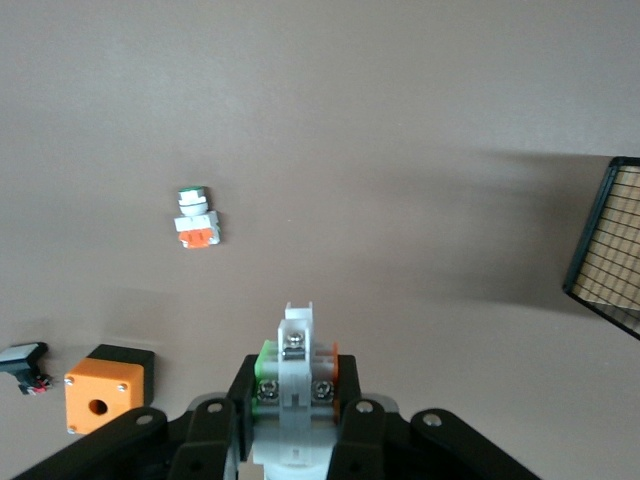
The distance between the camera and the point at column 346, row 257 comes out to 442 millimeters.
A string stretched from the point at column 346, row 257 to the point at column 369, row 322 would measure 86 millimeters.
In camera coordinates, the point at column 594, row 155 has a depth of 408 millimeters.
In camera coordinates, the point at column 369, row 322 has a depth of 463 millimeters.
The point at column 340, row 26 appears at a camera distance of 378 millimeters.
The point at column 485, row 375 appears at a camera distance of 481 millimeters.
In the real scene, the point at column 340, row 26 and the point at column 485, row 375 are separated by 433 millimeters, point to point.
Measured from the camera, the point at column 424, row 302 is 456 millimeters away.
